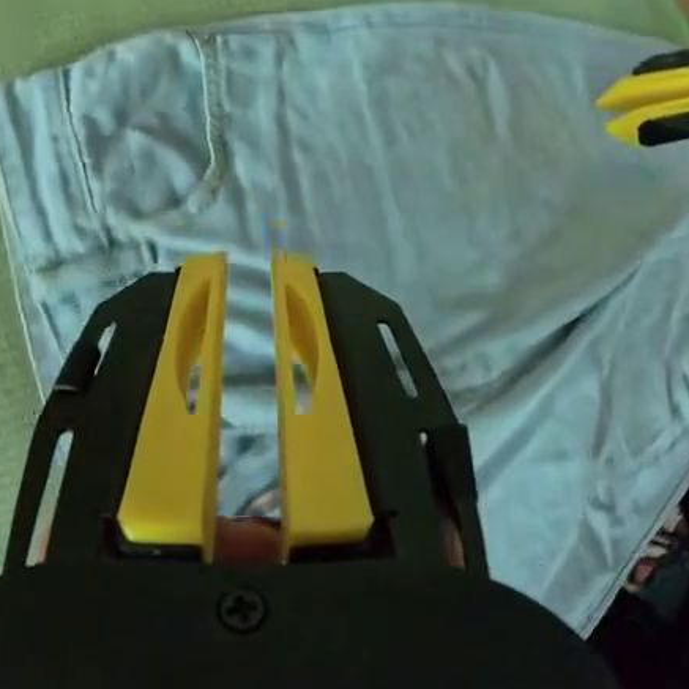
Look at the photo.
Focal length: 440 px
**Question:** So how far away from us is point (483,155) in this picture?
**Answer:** 369 mm

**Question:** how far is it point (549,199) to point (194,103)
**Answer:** 339 mm

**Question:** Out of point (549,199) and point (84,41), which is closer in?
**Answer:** point (84,41)

